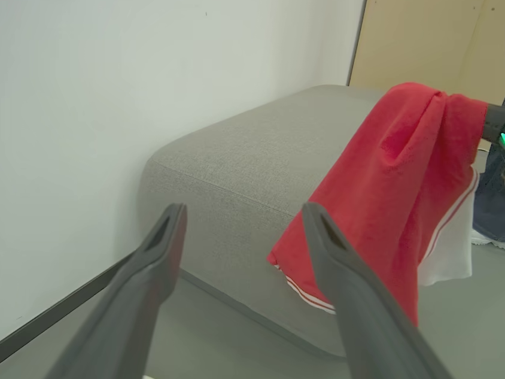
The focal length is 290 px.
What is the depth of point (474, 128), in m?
0.230
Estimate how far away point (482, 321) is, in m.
0.661
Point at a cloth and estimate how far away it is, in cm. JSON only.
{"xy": [395, 189], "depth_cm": 23.2}
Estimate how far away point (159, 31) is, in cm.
60.0
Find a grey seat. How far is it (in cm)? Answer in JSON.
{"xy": [246, 167], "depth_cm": 53.2}
